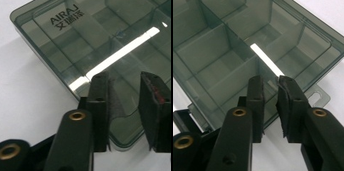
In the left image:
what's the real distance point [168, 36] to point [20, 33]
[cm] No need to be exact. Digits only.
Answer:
14
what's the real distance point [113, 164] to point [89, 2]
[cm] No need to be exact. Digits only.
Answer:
16
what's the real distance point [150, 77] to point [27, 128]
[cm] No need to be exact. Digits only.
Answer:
11
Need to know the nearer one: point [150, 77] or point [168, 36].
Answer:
point [150, 77]
